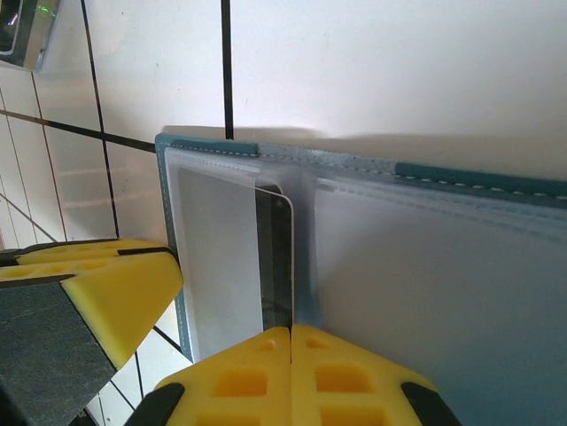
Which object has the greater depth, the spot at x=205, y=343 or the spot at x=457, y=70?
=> spot at x=205, y=343
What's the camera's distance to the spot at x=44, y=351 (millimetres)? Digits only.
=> 111
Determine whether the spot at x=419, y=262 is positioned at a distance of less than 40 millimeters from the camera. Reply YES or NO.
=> NO
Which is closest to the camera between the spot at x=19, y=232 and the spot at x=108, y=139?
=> spot at x=108, y=139
